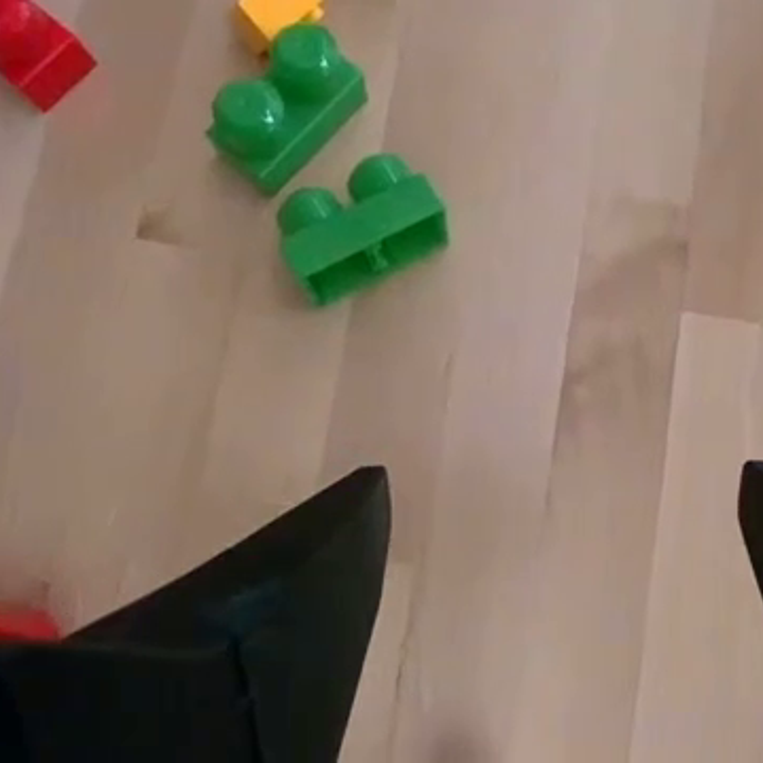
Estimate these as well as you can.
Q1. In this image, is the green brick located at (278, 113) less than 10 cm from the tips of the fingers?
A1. No

